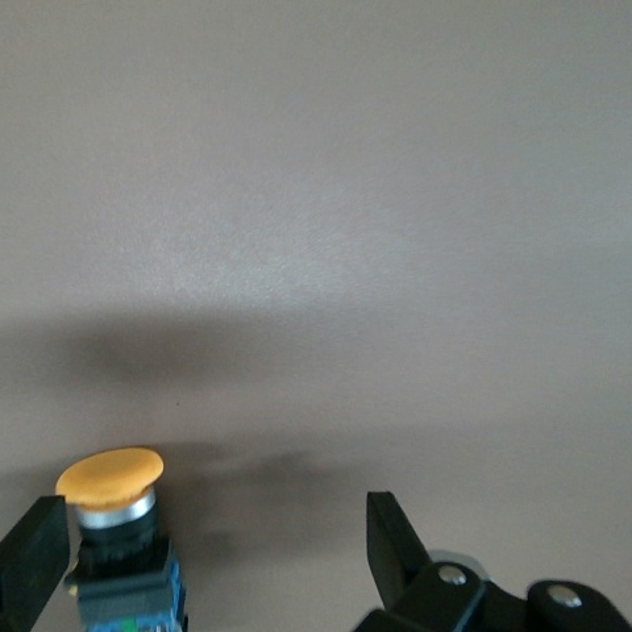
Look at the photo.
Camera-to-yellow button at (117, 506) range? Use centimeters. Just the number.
18.7

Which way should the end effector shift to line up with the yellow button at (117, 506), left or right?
left

